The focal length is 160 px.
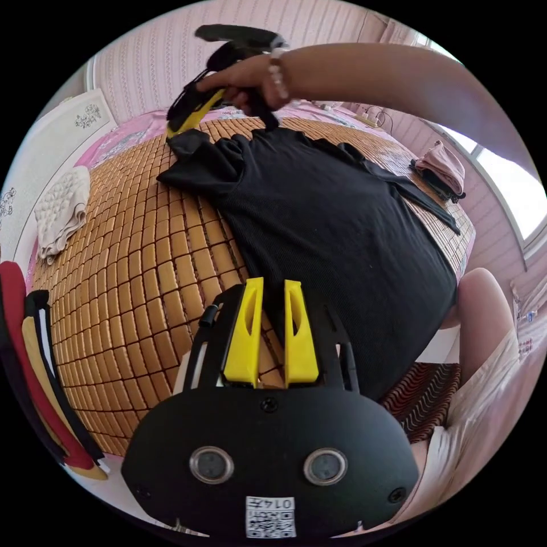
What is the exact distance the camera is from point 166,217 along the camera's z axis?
23.1cm

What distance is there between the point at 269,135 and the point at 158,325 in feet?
1.773

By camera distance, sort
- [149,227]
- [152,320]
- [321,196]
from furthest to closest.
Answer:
[321,196] > [149,227] > [152,320]

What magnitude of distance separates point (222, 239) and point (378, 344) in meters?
0.277

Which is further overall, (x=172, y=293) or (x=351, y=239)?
(x=351, y=239)

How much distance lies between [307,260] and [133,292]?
25.9 centimetres

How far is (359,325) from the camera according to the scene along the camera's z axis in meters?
0.202

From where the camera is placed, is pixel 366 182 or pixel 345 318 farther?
pixel 366 182

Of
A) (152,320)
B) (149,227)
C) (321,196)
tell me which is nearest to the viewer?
(152,320)

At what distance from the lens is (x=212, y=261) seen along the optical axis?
0.696 ft

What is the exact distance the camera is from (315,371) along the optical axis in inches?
2.45

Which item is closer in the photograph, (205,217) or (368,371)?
(368,371)

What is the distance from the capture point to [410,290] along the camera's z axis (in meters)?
0.239

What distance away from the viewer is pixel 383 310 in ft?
0.710

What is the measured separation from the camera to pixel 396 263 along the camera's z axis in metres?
0.255

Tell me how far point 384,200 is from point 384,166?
329 mm

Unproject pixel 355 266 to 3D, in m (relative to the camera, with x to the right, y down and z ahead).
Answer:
(0.127, -0.020, 0.236)

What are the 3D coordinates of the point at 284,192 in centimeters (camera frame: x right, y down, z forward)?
(1.6, -16.1, 27.5)

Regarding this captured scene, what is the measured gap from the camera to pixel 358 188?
332mm

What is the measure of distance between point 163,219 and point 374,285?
0.371m

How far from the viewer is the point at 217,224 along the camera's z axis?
0.233m

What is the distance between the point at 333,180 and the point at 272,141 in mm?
226

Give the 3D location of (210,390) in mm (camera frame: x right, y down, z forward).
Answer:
(-24, 41, 49)
